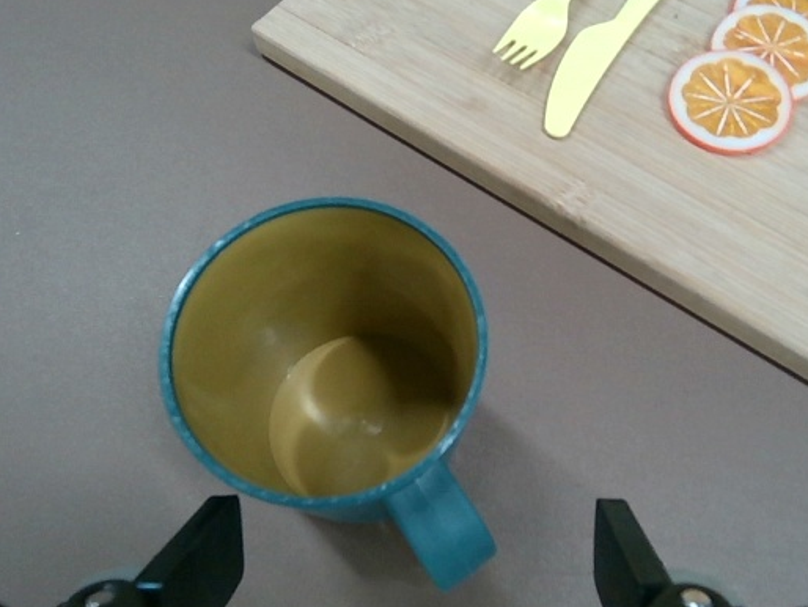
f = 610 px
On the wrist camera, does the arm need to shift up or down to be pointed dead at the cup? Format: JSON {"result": "up"}
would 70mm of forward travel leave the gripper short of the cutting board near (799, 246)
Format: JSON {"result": true}
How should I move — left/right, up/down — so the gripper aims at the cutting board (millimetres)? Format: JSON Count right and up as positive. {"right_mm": 160, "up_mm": 78}
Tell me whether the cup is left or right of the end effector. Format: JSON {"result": "left"}
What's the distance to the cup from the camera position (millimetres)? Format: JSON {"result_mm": 245}
